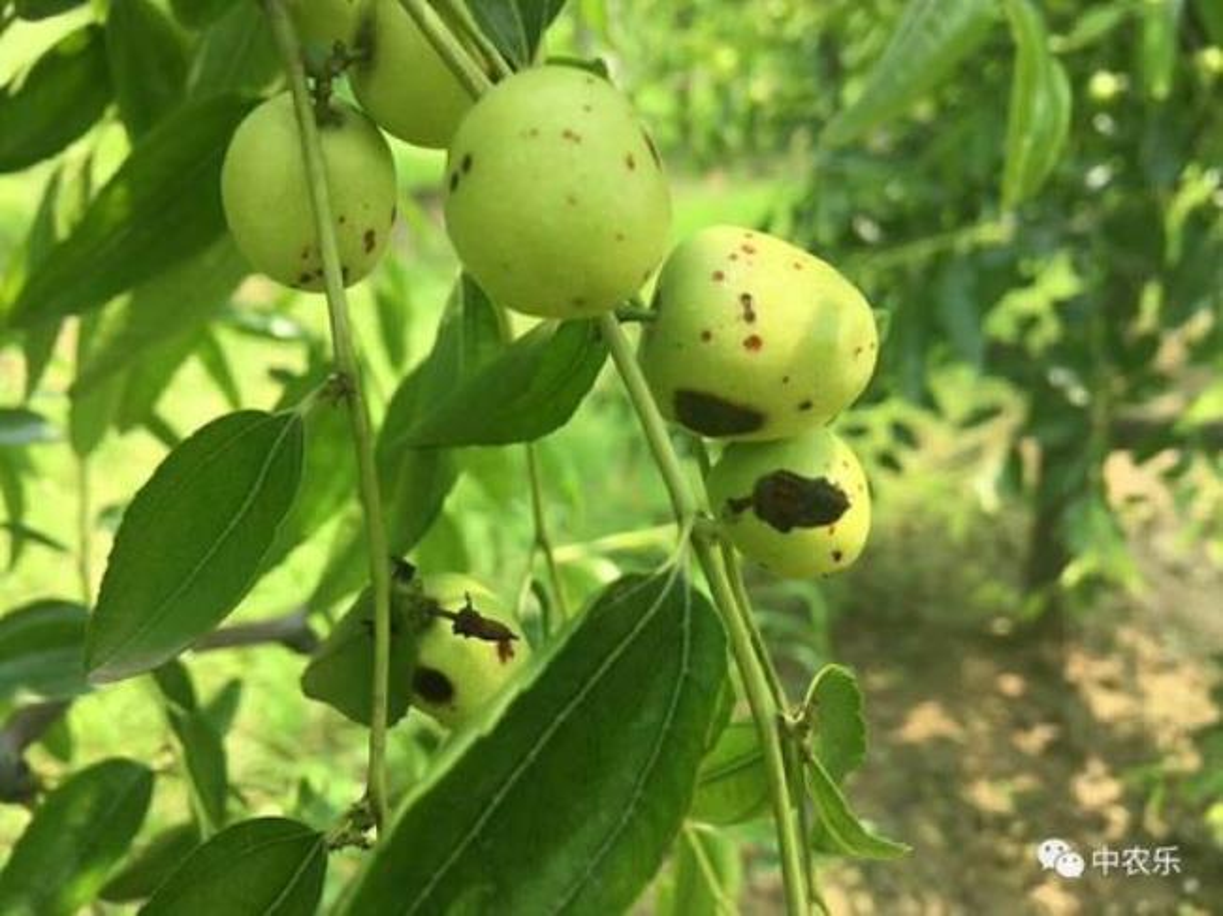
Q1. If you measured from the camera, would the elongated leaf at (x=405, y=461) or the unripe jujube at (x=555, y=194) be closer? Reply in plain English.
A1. The unripe jujube, I think.

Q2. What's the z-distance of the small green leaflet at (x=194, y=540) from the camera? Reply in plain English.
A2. Estimated at 33.3 centimeters.

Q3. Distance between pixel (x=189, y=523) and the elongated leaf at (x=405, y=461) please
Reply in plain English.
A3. My estimate is 8.1 centimeters.

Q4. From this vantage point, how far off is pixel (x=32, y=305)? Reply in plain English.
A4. It's roughly 41.2 centimeters from the lens.

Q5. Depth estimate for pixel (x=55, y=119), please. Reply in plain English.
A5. I'd estimate 44.7 centimeters.

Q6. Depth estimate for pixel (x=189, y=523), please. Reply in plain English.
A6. 33.4 centimeters.

